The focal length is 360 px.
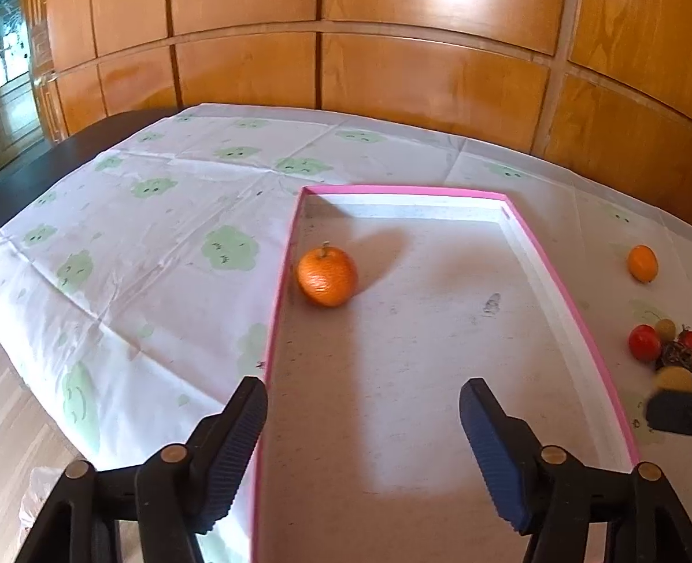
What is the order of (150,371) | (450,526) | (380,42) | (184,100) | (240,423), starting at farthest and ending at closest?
(184,100), (380,42), (150,371), (450,526), (240,423)

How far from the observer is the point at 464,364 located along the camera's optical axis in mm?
204

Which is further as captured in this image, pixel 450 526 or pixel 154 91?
pixel 154 91

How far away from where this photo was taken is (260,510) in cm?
12.6

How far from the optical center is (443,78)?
1.545ft

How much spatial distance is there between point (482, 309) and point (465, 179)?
0.210m

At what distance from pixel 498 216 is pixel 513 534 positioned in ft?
0.876

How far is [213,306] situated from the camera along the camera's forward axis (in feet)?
0.789

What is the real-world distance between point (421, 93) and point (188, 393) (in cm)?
52.7

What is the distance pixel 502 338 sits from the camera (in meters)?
0.219

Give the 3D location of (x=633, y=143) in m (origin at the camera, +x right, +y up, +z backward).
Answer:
(0.440, 0.217, -0.382)

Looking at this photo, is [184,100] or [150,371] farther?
[184,100]

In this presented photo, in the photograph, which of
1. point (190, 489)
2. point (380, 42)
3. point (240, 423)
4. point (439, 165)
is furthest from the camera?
point (380, 42)

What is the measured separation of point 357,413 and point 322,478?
0.041m

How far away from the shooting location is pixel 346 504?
0.145 metres

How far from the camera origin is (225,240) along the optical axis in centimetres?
29.6

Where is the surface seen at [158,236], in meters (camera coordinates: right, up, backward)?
(-0.179, 0.043, -0.304)

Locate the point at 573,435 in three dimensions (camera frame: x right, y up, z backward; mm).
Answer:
(134, -91, -164)

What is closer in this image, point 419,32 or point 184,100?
point 419,32

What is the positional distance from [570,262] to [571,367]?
5.36 inches

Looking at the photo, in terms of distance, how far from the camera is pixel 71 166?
477mm

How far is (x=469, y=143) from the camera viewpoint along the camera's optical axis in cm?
47.4

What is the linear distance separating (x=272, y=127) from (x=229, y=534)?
51.5 cm
